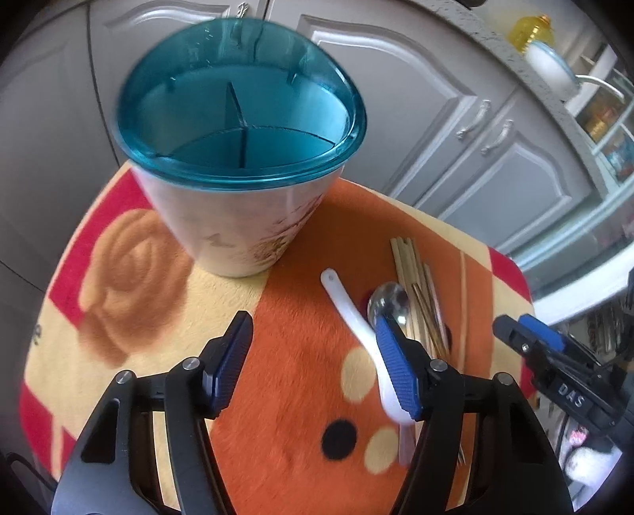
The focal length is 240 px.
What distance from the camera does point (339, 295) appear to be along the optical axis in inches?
7.19

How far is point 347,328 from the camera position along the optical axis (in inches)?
7.07

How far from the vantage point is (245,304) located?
0.547 feet

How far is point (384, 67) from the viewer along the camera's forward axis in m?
0.297

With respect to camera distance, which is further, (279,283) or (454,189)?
(454,189)

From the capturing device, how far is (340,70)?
108mm

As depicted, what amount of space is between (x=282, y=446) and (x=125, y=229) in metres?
0.207

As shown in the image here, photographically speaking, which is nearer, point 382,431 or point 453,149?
point 382,431

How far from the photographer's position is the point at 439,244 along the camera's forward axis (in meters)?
0.248

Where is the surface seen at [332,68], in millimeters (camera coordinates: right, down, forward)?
(11, -109, 109)

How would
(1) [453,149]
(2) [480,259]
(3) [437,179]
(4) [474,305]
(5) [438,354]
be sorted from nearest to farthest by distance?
(5) [438,354], (4) [474,305], (2) [480,259], (1) [453,149], (3) [437,179]

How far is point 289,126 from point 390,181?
1.466ft

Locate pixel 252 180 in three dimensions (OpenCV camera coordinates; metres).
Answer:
(-0.019, -0.025, 0.073)

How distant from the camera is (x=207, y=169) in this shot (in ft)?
0.228

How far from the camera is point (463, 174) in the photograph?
45.1cm

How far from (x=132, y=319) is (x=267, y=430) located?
0.397ft

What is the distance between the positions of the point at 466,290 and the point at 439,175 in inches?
13.61

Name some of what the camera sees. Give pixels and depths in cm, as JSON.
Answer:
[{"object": "patterned cloth", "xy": [293, 396], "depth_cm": 14.7}, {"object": "white spoon", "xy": [353, 317], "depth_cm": 18.0}, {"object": "utensil holder", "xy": [242, 159], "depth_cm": 11.4}]
